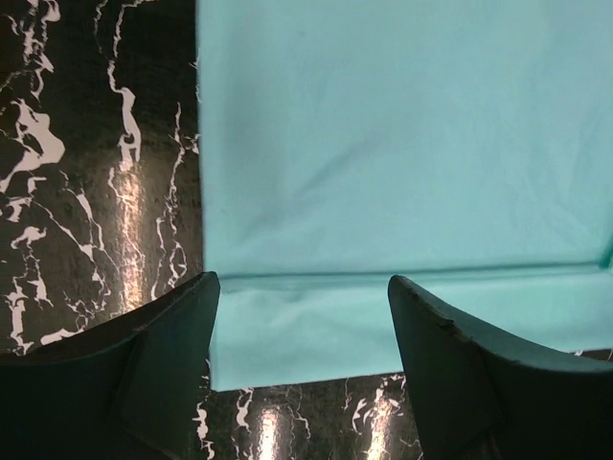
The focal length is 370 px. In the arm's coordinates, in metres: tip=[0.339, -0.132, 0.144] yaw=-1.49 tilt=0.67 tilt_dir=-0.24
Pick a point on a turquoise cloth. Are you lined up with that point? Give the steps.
Turquoise cloth: at (426, 141)
Where the gripper would land if it went straight down: (260, 217)
Offset right in the picture ≈ 0.128 m
Offset up in the picture ≈ 0.057 m
Picture right, in the arm's axes = (cos(yaw), sin(yaw)) = (cos(-1.49), sin(-1.49)) = (0.081, -0.997)
Picture up, in the arm's axes = (-sin(yaw), cos(yaw)) = (0.997, 0.081)
Move = offset right × picture right + offset up × picture up = 0.128 × (0.081, -0.997) + 0.057 × (0.997, 0.081) = (0.067, -0.123) m
Goal = tip + move = (0.339, -0.132) + (0.067, -0.123) = (0.406, -0.255) m
Length of the move = √(0.067² + (-0.123)²) = 0.140 m
Lined up (within 0.02 m)? 0.140 ≥ 0.02, so no
